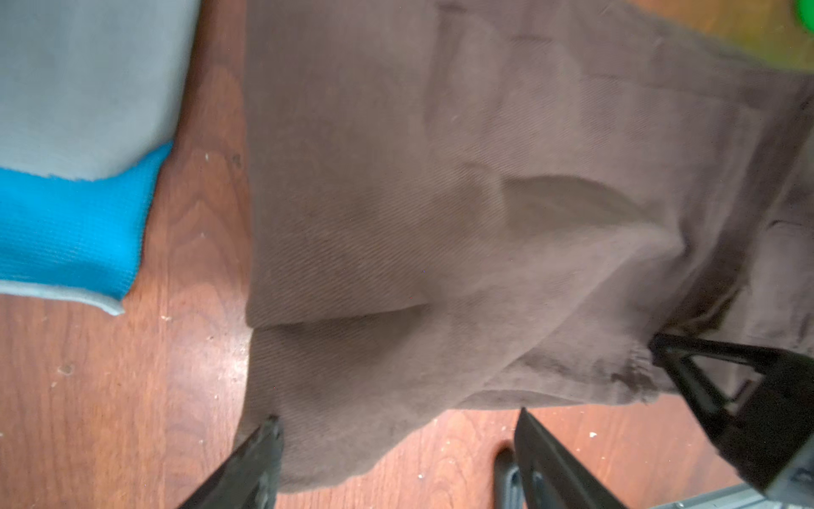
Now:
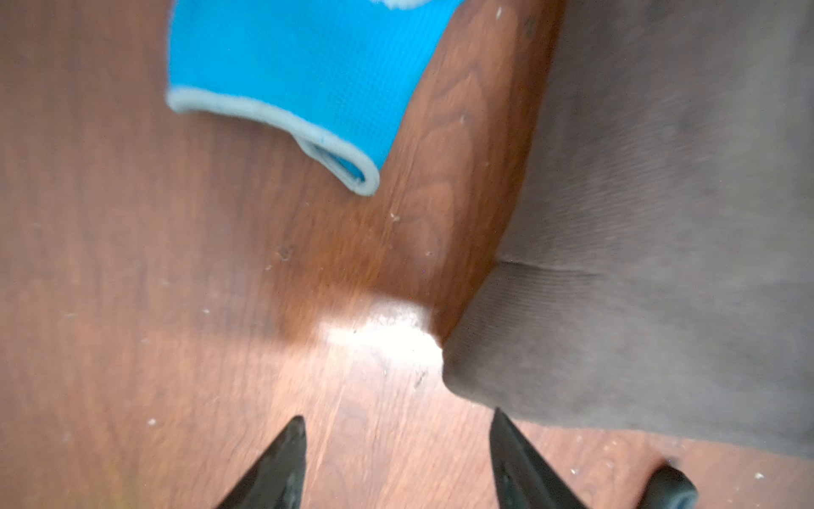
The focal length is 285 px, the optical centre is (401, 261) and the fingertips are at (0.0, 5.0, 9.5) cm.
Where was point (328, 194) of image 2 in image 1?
[95, 315]
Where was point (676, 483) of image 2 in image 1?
[508, 462]
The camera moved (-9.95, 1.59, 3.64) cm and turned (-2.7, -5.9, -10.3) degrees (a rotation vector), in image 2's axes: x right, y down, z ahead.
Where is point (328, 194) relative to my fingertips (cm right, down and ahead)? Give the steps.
In image 1: (95, 315)
Lens distortion: small
With the camera's turn undone = (95, 315) rotated by (2.7, 5.9, 10.3) degrees = (150, 249)
Parallax in x = 150 - 328 = -178 px
Pixels from centre = 150 - 401 = -251 px
Depth = (focal length * move right - pixels from centre * move ahead) / parallax = (285 * (-9.95) - (-251) * 3.64) / (-178) = (-2835.75 - (-913.64)) / (-178) = -1922.11 / (-178) = 10.8 cm
Right of the camera = (x - centre x) * depth / focal length = (328 - 401) * 10.8 / 285 = -2.8 cm
Down from the camera = (y - centre y) * depth / focal length = (194 - 261) * 10.8 / 285 = -2.5 cm
Offset = (right, down, depth) - fingertips = (-2.8, -2.5, 10.8) - (0.0, 5.0, 9.5) = (-2.8, -7.5, 1.3) cm
If I closed now, would that point be between the fingertips? no
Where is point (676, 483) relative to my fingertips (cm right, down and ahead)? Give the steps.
In image 1: (508, 462)
Lens distortion: small
With the camera's turn undone = (508, 462) rotated by (2.7, 5.9, 10.3) degrees = (501, 468)
Parallax in x = 501 - 676 = -175 px
Pixels from centre = 501 - 401 = 100 px
Depth = (focal length * move right - pixels from centre * move ahead) / parallax = (285 * (-9.95) - 100 * 3.64) / (-175) = (-2835.75 - 364) / (-175) = -3199.75 / (-175) = 18.3 cm
Right of the camera ≈ 17.8 cm
Down from the camera ≈ 13.4 cm
Offset = (right, down, depth) - fingertips = (17.8, 13.4, 18.3) - (0.0, 5.0, 9.5) = (17.8, 8.4, 8.8) cm
If I closed now, would that point be between the fingertips? no
